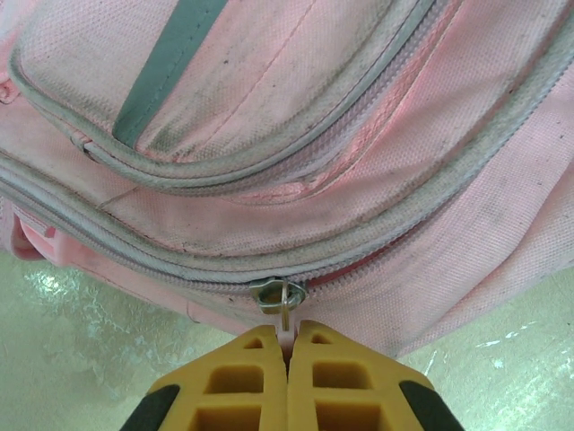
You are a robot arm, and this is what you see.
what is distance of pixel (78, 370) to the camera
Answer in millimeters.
213 millimeters

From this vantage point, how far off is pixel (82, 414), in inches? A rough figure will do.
8 inches

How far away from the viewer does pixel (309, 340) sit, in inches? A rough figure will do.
3 inches

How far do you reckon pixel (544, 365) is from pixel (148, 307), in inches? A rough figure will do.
9 inches

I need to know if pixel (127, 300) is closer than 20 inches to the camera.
Yes

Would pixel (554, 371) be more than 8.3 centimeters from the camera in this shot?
Yes

